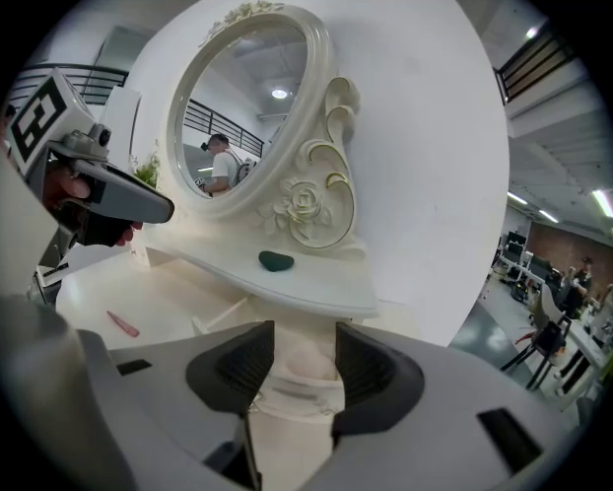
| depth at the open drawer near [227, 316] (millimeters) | 149 |
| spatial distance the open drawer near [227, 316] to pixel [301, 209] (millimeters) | 189 |
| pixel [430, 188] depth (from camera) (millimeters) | 203 |
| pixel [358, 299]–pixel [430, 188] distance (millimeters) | 224 |
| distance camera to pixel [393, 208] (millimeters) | 225 |
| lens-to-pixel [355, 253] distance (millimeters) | 253 |
